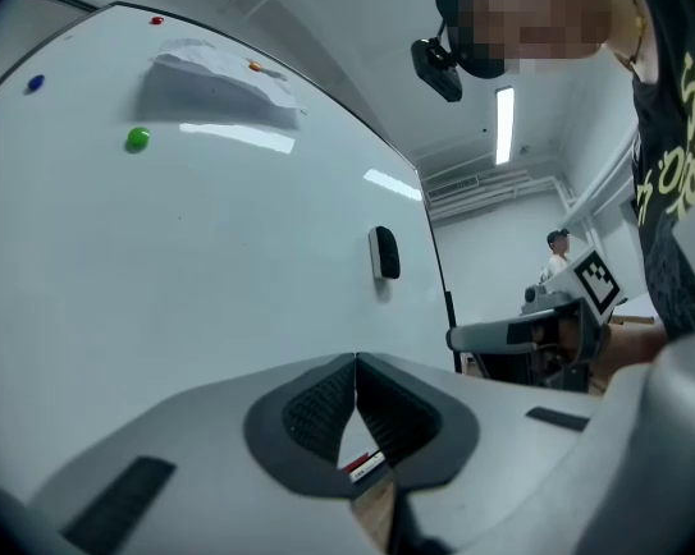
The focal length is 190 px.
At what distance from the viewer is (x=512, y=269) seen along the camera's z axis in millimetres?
2968

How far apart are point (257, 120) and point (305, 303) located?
0.31 meters

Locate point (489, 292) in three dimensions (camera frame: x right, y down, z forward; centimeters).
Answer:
(267.9, 31.8, 314.8)

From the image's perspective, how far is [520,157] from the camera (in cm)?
260.3

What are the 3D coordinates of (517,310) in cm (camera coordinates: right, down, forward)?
(309.0, 65.3, 281.2)

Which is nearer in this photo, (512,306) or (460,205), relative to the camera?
(512,306)

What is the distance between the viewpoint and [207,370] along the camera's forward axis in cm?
15.4

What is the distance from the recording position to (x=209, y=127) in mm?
190

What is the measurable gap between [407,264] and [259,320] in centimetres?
38.2

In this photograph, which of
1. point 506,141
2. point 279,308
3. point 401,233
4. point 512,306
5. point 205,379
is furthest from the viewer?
point 512,306

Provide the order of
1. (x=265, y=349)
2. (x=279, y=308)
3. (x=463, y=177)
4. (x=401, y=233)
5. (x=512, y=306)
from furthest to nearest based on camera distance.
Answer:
(x=463, y=177) > (x=512, y=306) > (x=401, y=233) > (x=279, y=308) > (x=265, y=349)

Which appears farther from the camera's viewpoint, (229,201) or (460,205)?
(460,205)

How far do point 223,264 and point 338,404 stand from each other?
0.587 ft

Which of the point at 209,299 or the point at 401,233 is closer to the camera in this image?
the point at 209,299

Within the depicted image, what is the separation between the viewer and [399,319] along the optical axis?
39.5 centimetres

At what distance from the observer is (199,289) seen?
0.542 feet

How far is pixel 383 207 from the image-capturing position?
0.46 m

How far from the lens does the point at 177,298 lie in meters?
0.15

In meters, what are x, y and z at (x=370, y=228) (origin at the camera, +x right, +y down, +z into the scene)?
(0.049, -0.105, 0.399)

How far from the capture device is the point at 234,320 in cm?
18.4

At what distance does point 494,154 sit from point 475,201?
3.876 feet

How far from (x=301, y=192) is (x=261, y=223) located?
9.5 centimetres

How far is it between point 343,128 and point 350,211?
283mm
